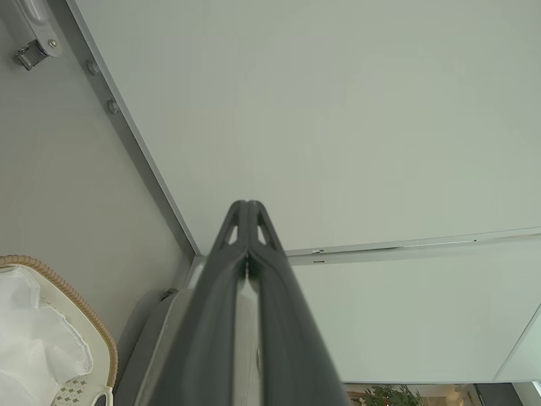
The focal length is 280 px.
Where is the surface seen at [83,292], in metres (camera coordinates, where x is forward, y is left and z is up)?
(0.534, 0.391, -0.191)

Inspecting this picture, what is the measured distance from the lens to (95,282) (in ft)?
1.865

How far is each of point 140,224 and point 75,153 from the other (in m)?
0.263

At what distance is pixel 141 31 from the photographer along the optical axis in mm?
534

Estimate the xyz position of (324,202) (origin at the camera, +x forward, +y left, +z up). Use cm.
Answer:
(78.0, -14.7, 0.2)

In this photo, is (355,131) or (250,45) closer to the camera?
(250,45)

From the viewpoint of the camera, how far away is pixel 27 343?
1.196ft

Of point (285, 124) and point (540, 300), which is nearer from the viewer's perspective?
point (285, 124)

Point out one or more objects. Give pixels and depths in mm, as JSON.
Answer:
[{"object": "basket", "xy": [63, 288], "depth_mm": 348}]

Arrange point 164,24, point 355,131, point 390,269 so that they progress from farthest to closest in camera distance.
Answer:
point 390,269 → point 355,131 → point 164,24

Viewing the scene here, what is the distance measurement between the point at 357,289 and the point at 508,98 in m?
0.677

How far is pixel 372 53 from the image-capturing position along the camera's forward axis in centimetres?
54.7

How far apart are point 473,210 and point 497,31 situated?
16.60 inches

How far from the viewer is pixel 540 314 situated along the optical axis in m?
0.927

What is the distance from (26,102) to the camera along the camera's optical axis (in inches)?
17.69

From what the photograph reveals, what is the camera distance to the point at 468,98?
1.906ft

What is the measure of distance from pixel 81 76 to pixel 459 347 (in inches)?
61.49

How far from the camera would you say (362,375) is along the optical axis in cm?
135.0
